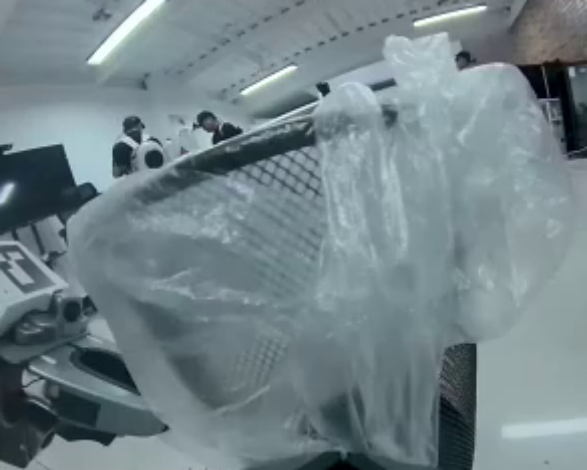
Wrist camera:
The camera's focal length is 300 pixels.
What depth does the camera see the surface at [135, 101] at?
4.46 m, roughly.
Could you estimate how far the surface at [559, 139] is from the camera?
Around 2.90 m.
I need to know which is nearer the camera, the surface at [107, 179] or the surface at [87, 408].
The surface at [87, 408], it seems.
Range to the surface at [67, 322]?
Looks like 0.21 m.
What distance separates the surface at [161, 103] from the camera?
4.81 m from the camera.
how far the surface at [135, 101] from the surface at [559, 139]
Looks like 5.73 m.
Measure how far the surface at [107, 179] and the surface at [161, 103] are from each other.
Roughly 1.70 m in a straight line.
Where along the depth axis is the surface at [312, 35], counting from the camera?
Roughly 4.94 m from the viewpoint.
